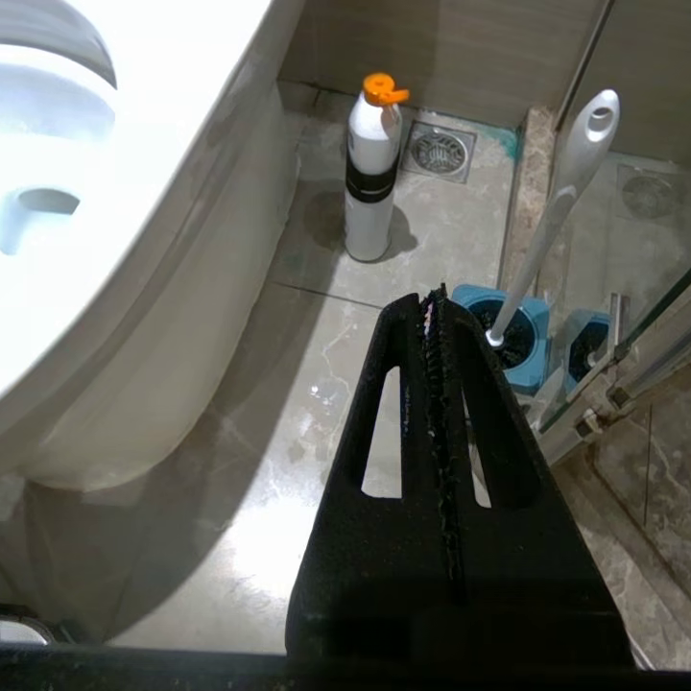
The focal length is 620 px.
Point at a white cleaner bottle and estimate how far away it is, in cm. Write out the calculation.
Pixel: (375, 121)
Edges: (346, 163), (397, 170)
Size in pixels = √((397 - 346)² + (170 - 163)²) = 51 px
Real size ≈ 5.5 cm
Depth = focal length · real size / size in pixels = 620 · 5.5 / 51 = 66.9 cm
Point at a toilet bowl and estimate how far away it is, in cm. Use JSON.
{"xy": [21, 174], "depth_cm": 56.7}
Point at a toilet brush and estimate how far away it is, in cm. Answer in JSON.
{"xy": [512, 315], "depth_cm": 55.7}
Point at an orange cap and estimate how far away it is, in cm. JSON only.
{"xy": [380, 83], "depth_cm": 60.4}
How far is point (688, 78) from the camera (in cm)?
76.1
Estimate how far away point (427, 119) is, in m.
0.921
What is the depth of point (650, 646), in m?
0.584
